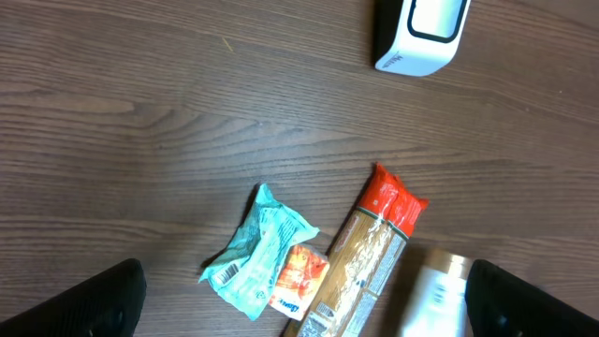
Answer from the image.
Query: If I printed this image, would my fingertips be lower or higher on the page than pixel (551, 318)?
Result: higher
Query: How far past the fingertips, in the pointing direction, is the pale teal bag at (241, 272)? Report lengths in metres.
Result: 0.17
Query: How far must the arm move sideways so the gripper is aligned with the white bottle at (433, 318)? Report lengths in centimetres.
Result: right by 16
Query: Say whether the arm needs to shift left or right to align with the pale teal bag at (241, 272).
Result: left
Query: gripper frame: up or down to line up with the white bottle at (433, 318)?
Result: down
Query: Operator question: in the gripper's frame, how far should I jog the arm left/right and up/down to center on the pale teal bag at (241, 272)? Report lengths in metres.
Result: left by 0.06, then down by 0.17
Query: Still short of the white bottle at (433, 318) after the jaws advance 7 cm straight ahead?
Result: yep
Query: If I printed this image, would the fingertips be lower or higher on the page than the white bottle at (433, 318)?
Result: higher
